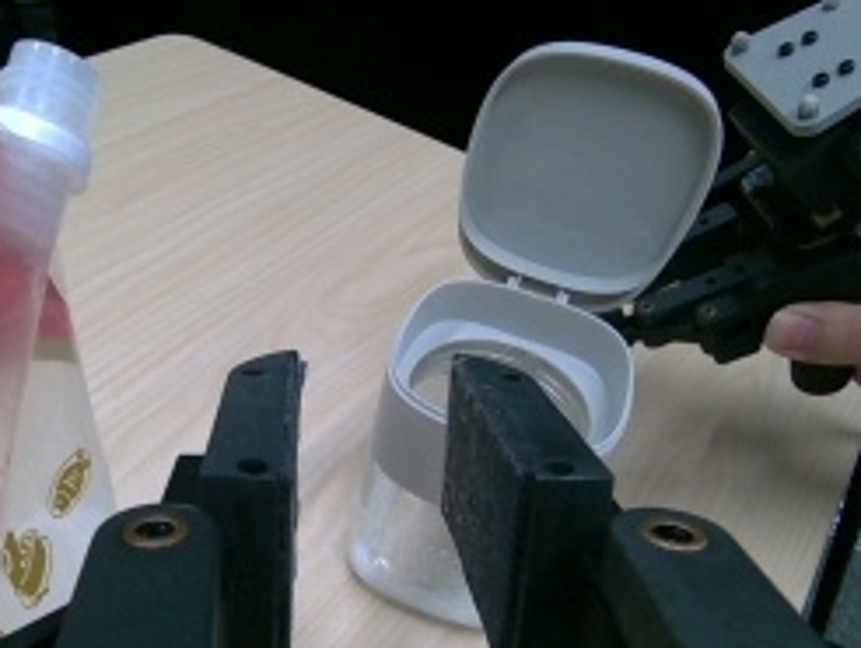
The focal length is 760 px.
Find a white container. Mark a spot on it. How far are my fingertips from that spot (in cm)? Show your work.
Where the fingertips would meet: at (390, 471), depth ≈ 11.4 cm
White container: at (596, 138), depth ≈ 25.3 cm
Forward = object depth − fingertip depth = 25.3 − 11.4 = 13.9 cm
Right of the fingertips ≈ 8.1 cm
Down from the fingertips ≈ -10.2 cm
Straight-line distance = √(forward² + right² + down²) = √(13.9² + 8.1² + (-10.2)²) = 19.0 cm
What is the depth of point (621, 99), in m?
0.245
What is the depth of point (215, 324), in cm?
39.8
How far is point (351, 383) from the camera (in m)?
0.378
